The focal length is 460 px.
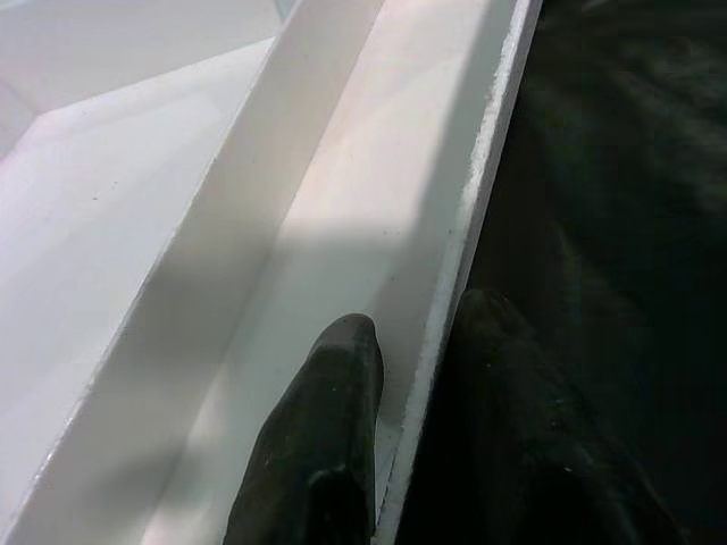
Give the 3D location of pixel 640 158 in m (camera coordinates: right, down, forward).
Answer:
(0.071, -0.030, 0.121)

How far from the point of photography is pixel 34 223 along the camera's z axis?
0.222 metres

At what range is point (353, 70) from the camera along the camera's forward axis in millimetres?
183

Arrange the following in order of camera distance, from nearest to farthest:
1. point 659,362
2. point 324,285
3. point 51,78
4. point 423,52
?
point 659,362, point 324,285, point 423,52, point 51,78

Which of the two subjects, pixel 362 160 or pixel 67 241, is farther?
pixel 67 241

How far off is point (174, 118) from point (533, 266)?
0.602 ft

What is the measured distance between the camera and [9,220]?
233 millimetres

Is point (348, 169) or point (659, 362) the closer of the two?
point (659, 362)

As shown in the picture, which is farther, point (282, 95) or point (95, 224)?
point (95, 224)

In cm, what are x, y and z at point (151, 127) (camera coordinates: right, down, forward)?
(-10.5, -6.9, 22.2)

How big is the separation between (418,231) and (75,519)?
4.15 inches

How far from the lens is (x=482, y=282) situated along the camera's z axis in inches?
4.47

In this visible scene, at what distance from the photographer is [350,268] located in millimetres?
135

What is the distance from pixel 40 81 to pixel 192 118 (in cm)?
11.6

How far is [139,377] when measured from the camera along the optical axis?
105 mm

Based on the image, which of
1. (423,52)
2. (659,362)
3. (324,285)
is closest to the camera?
(659,362)

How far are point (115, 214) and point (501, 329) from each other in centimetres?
18.4

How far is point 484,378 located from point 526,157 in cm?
8.3

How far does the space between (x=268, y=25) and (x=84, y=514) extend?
19.7cm

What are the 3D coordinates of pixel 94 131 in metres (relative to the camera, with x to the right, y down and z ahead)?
(-0.144, -0.073, 0.241)

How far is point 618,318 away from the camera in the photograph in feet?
0.334

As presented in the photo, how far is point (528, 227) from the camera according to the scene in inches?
4.69

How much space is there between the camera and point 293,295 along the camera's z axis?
136 mm
